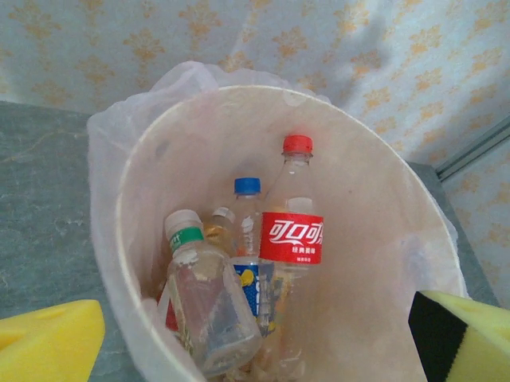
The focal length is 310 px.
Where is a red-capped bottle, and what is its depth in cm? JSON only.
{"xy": [292, 239], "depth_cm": 28.8}
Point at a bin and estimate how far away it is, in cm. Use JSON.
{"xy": [374, 175], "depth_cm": 31.3}
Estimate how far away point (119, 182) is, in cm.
18.0
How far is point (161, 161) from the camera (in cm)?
24.5
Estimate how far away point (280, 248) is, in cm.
28.9
